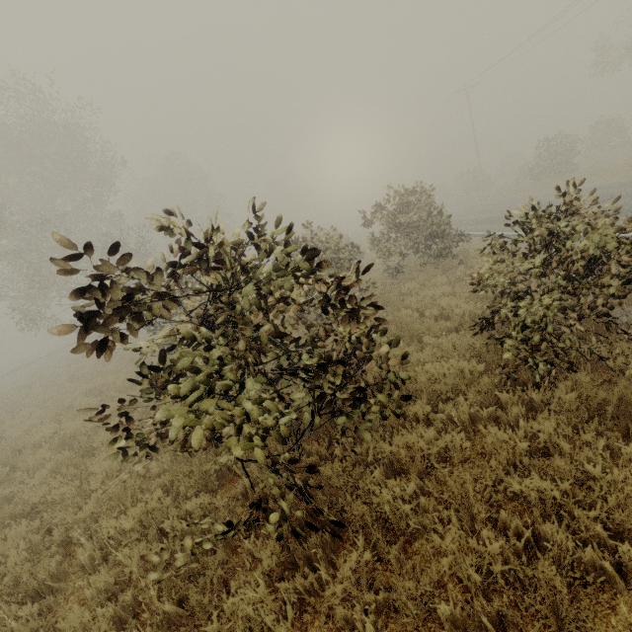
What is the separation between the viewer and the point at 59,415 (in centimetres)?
1153

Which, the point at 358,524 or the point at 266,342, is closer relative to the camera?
the point at 266,342

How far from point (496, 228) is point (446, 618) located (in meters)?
16.1

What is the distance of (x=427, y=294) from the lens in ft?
30.4

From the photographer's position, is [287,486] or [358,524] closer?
[358,524]

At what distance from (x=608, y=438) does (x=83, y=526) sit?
7.39m

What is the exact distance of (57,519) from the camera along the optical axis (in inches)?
213

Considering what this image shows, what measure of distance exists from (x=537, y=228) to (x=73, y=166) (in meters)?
27.3

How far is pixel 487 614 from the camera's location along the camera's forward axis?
2.40 metres

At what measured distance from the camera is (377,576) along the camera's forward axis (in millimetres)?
2863

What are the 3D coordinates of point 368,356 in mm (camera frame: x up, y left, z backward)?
(-523, -674, -4031)

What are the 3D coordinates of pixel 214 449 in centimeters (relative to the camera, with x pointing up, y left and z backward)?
(-243, 184, -575)

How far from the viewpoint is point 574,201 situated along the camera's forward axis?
4.19 meters

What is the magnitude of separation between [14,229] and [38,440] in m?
14.3

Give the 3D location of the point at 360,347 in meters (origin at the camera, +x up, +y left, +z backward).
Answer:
(-0.40, -0.58, -4.11)

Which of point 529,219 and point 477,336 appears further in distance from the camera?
point 477,336

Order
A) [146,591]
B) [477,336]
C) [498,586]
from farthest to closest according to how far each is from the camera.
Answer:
[477,336], [146,591], [498,586]

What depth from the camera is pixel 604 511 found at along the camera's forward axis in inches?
101

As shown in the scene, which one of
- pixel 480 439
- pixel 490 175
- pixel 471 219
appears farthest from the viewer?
pixel 490 175

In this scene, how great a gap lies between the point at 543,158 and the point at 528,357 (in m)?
28.8

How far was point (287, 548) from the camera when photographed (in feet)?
11.6

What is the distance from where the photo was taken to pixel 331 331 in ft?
13.8
